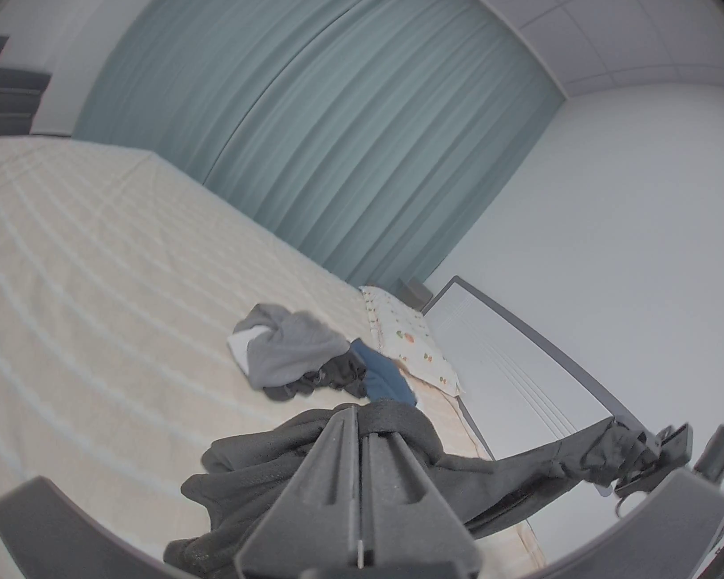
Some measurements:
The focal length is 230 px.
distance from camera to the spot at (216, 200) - 1005mm
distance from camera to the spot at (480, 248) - 1418mm
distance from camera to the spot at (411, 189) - 1490mm
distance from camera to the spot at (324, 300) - 892mm
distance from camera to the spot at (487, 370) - 866mm
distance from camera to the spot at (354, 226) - 1540mm
